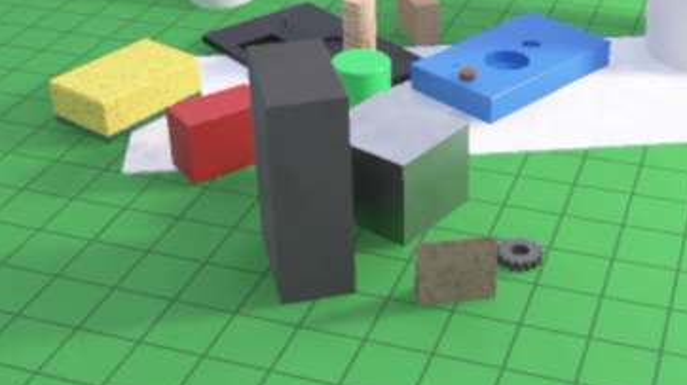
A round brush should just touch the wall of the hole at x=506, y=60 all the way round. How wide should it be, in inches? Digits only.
1.6

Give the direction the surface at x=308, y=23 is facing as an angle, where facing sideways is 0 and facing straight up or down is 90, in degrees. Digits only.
90

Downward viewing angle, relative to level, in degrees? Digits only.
32

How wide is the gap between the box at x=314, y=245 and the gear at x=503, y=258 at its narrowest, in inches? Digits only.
3.9

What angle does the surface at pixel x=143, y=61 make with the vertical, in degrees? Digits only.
90

